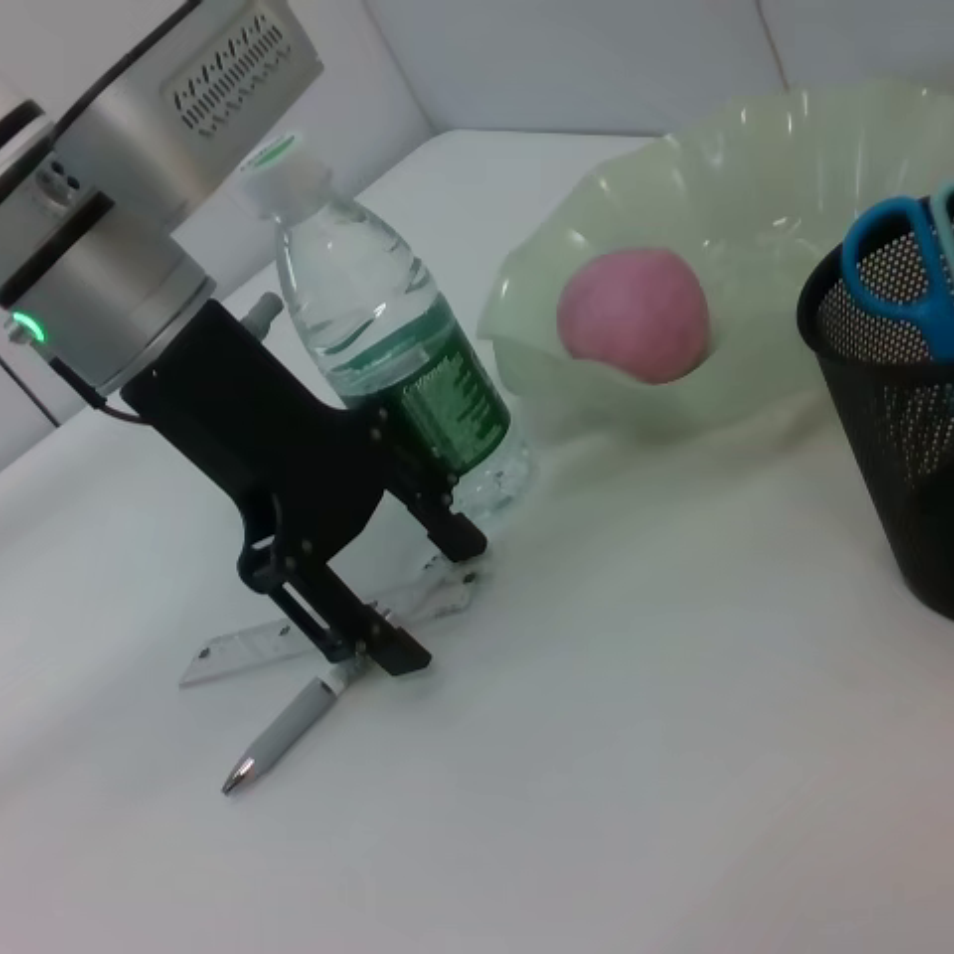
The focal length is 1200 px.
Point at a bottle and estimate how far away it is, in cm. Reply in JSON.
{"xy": [372, 317], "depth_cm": 46.9}
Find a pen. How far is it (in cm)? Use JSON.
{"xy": [307, 710], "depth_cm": 47.5}
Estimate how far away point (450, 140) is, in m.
0.927
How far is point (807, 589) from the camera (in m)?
0.406
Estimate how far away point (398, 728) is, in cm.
45.2
